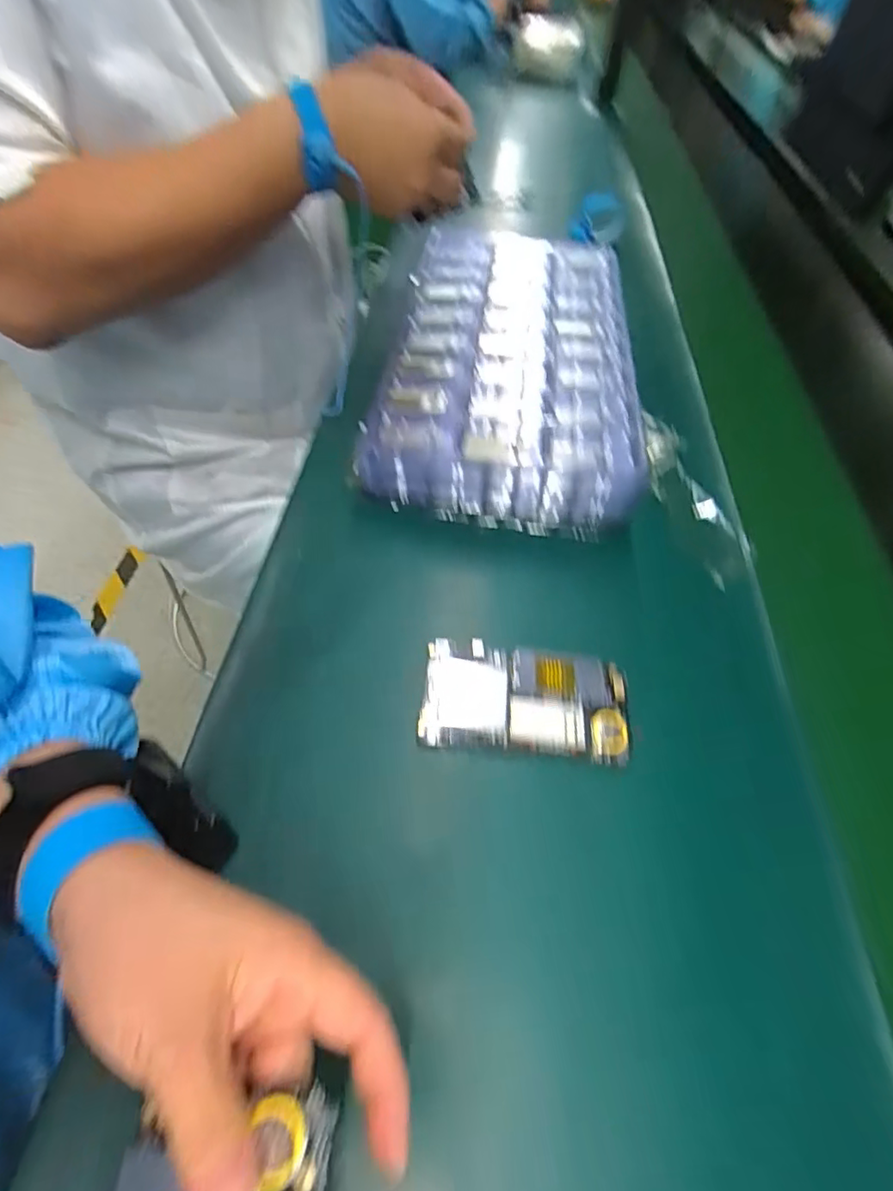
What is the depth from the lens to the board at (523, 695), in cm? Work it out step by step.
Edges: (423, 690), (627, 710)
True size across the line of sight ≈ 12.5 cm
Size in the image = √((627 - 423)² + (710 - 690)²) = 205 px
Focal length ≈ 570 px
Distance from the camera = focal length × true size / size in the image = 570 × 12.5 / 205 = 34.8 cm
